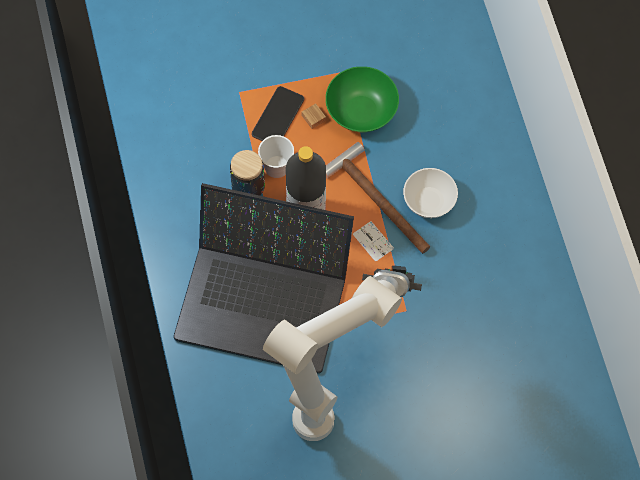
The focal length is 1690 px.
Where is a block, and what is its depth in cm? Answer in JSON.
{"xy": [313, 116], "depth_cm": 394.6}
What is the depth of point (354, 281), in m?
3.81
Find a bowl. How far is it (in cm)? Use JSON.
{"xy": [430, 192], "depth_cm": 389.0}
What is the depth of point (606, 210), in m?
3.44
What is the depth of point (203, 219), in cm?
374.9
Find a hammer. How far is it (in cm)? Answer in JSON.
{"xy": [374, 193], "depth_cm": 386.4}
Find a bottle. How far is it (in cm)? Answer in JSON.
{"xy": [306, 179], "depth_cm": 362.8}
